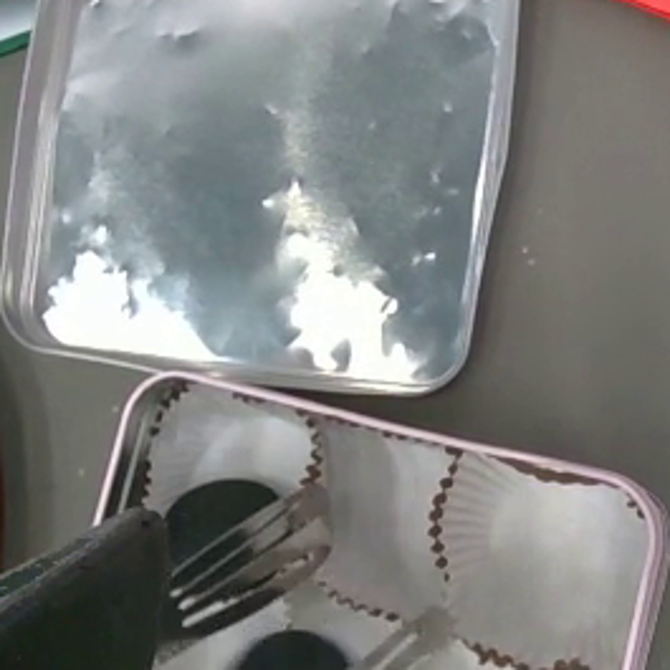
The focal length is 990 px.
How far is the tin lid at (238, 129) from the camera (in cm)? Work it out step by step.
Actual size: about 19.0 cm
Edge pixels: (21, 107), (504, 156)
Size in the image = sqrt((504 - 21)^2 + (156 - 107)^2) = 485 px
Distance = focal length * actual size / size in the image = 990 * 19.0 / 485 = 38.8 cm
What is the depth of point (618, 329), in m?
0.349
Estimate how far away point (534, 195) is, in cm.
36.4
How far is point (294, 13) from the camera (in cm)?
37.4
